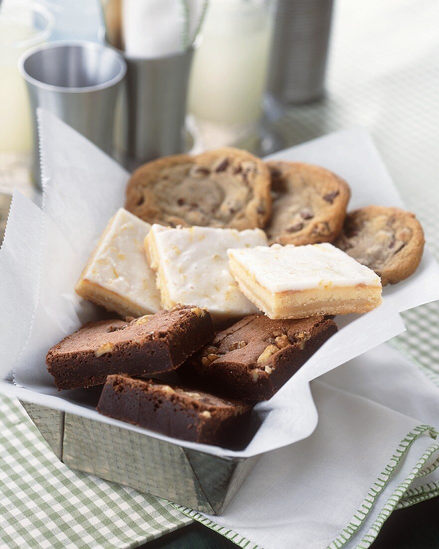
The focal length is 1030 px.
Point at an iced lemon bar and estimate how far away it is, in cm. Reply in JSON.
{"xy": [304, 280], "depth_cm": 51.4}
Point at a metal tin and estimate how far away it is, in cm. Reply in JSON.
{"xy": [142, 460], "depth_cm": 48.0}
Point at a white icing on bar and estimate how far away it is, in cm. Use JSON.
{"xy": [303, 267], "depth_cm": 53.6}
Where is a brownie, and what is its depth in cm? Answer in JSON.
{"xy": [128, 346], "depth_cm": 48.4}
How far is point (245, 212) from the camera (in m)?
0.619
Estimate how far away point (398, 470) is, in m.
0.512
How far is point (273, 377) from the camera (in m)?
0.487
